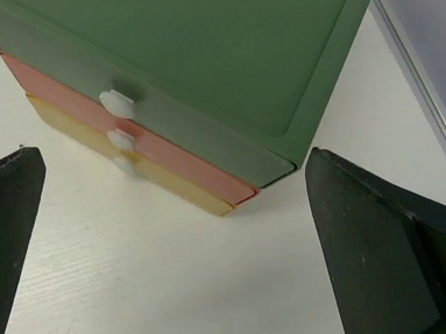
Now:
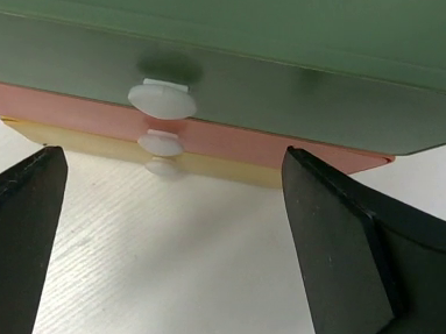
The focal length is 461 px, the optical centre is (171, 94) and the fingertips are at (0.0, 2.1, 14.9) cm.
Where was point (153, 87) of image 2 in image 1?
[115, 95]
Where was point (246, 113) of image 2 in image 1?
[170, 130]
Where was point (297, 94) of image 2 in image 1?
[197, 126]
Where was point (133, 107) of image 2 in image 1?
[102, 105]
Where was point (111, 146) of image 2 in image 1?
[90, 134]
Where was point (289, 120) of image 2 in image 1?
[197, 144]
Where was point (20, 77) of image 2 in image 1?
[46, 68]
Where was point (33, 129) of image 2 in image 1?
[43, 108]
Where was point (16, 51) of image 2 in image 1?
[48, 52]
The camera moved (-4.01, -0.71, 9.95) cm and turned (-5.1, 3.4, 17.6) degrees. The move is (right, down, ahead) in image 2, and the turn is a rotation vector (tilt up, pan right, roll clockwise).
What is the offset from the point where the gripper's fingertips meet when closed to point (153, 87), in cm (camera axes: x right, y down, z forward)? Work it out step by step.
Match in image 1: (115, 95)
Lens distortion: small
Without the rotation = (115, 95) rotated by (5.1, -3.4, -17.6) degrees = (84, 76)
Shift in x = 84 - 153 = -69 px
Pixels from centre = 84 - 171 = -87 px
Depth = (focal length × move right - pixels from centre × move ahead) / shift = (461 × (-4.01) - (-87) × 9.95) / (-69) = (-1848.61 - (-865.65)) / (-69) = -982.96 / (-69) = 14.2 cm
Right of the camera = (x - centre x) × depth / focal length = (153 - 171) × 14.2 / 461 = -0.6 cm
Down from the camera = (y - centre y) × depth / focal length = (87 - 94) × 14.2 / 461 = -0.2 cm
Offset = (right, down, depth) - fingertips = (-0.6, -0.2, 14.2) - (0.0, 2.1, 14.9) = (-0.6, -2.3, -0.7) cm
Between the fingers? no
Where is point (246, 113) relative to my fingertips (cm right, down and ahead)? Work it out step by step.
Match in image 1: (170, 130)
Lens distortion: small
Without the rotation = (170, 130) rotated by (5.1, -3.4, -17.6) degrees = (148, 92)
Shift in x = 148 - 246 = -98 px
Pixels from centre = 148 - 171 = -23 px
Depth = (focal length × move right - pixels from centre × move ahead) / shift = (461 × (-4.01) - (-23) × 9.95) / (-98) = (-1848.61 - (-228.85)) / (-98) = -1619.76 / (-98) = 16.5 cm
Right of the camera = (x - centre x) × depth / focal length = (246 - 171) × 16.5 / 461 = 2.7 cm
Down from the camera = (y - centre y) × depth / focal length = (113 - 94) × 16.5 / 461 = 0.7 cm
Offset = (right, down, depth) - fingertips = (2.7, 0.7, 16.5) - (0.0, 2.1, 14.9) = (2.7, -1.4, 1.6) cm
Between the fingers? no
